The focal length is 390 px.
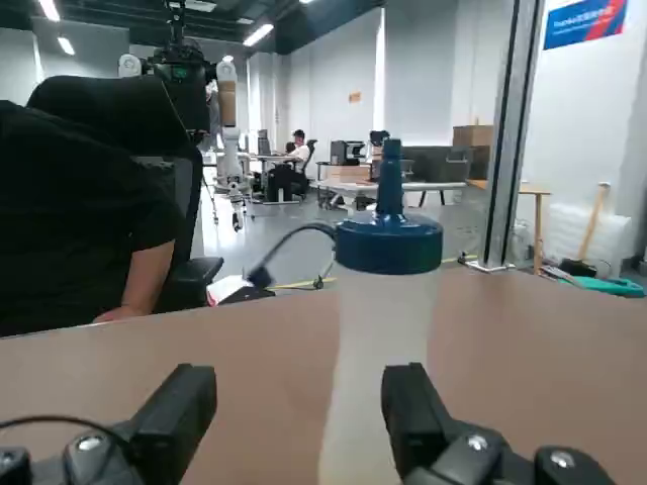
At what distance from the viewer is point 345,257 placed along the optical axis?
190 millimetres

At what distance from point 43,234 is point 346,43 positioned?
19.745 feet

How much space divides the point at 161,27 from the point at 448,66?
4840 millimetres

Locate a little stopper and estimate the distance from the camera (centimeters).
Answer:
(390,187), 19.0 centimeters

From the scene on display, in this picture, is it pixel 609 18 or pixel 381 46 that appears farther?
pixel 381 46

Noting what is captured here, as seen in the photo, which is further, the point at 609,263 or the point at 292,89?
the point at 292,89

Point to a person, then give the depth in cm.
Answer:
(82, 211), 80.4 cm

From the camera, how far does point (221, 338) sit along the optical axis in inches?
16.31

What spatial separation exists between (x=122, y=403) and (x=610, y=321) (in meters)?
0.52

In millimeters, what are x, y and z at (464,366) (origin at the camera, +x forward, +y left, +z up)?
(365, -129, -112)

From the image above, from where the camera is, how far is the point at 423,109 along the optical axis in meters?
5.09

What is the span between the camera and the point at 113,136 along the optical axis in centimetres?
92.3

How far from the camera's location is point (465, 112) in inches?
178.38

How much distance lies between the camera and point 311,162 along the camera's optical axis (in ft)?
20.85

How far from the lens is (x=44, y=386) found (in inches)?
12.87

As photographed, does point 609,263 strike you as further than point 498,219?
Yes

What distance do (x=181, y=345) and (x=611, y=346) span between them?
0.44m

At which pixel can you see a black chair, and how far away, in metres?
[181, 182], 1.048 metres

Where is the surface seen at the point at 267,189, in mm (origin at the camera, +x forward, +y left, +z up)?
(6106, 923, 893)

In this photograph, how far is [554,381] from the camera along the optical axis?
0.34 meters
